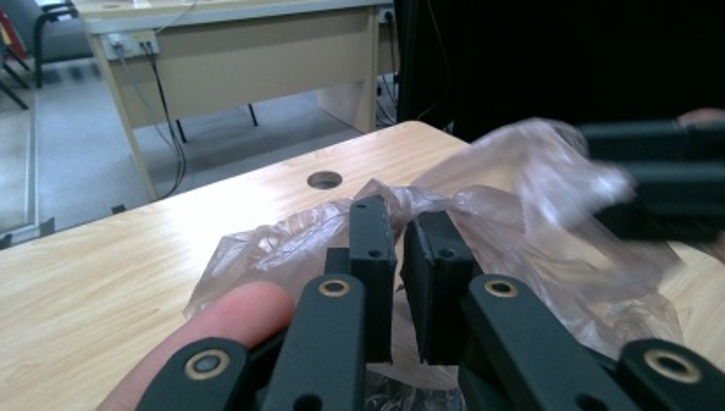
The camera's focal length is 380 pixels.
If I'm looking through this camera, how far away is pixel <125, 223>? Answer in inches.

Approx. 17.6 in.

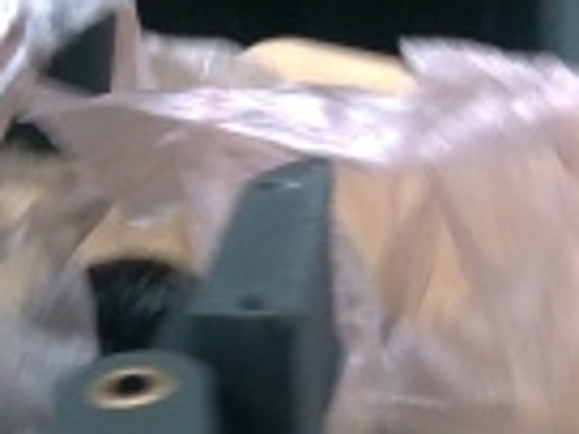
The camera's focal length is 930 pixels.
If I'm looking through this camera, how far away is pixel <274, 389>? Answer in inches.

Approx. 3.0 in.

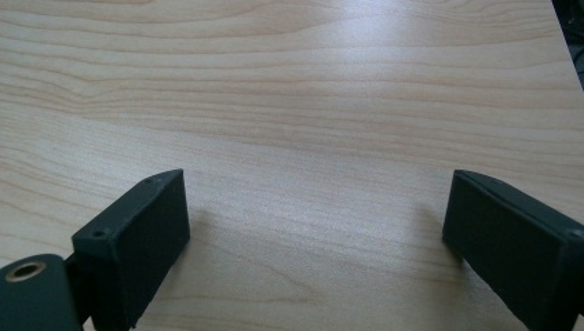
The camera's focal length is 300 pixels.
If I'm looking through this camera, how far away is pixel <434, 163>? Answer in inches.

Approx. 4.5 in.

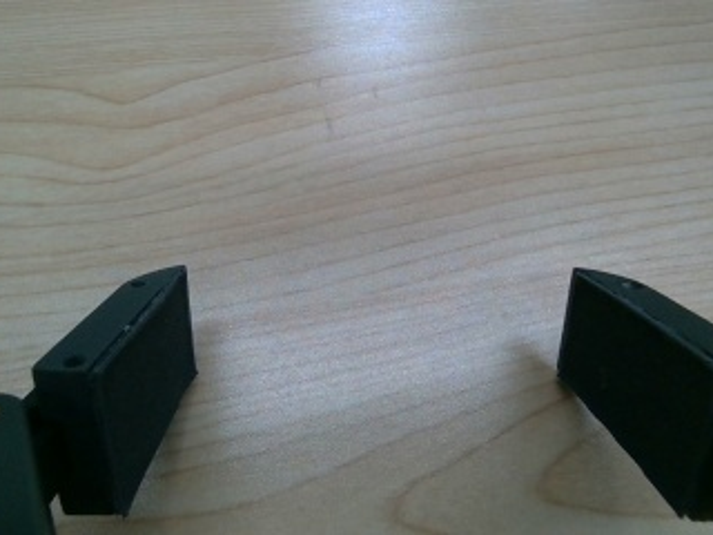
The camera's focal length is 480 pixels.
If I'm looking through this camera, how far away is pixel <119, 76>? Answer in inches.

Approx. 5.6 in.

